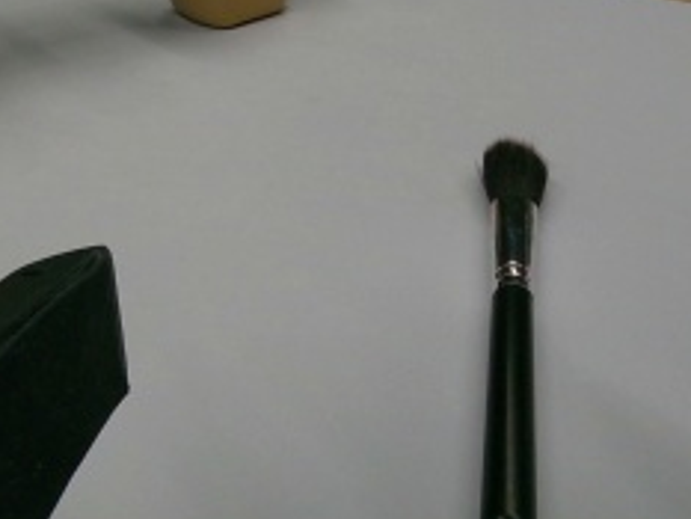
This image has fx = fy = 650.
- What's the camera's distance to the point at column 639, row 312?
(A) 266mm (B) 185mm
- (B)
- What's the depth to the point at column 301, row 351?
(A) 185mm (B) 361mm
- (A)
- Camera-to-point at column 484, row 96 range?
(A) 49mm (B) 164mm (C) 90mm (D) 301mm
- (D)
- Camera-to-point at column 129, row 514 range?
(A) 90mm (B) 252mm (C) 151mm
- (C)
- Checking: how far is the point at column 410, row 401 from my camera right now?
(A) 168mm (B) 307mm
- (A)
